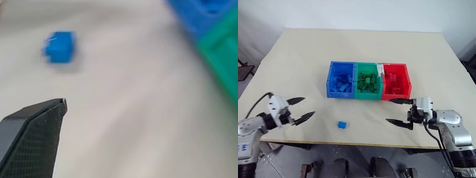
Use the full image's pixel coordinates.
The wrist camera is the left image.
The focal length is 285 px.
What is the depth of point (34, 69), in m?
0.256
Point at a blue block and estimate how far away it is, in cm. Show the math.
Pixel: (60, 46)
Edge pixels: (58, 31), (58, 63)
Size in the image = 63 - 31 = 32 px
Actual size ≈ 3.0 cm
Depth = focal length · actual size / size in the image = 285 · 3.0 / 32 = 26.7 cm
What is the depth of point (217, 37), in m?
0.236
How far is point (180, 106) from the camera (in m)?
0.237
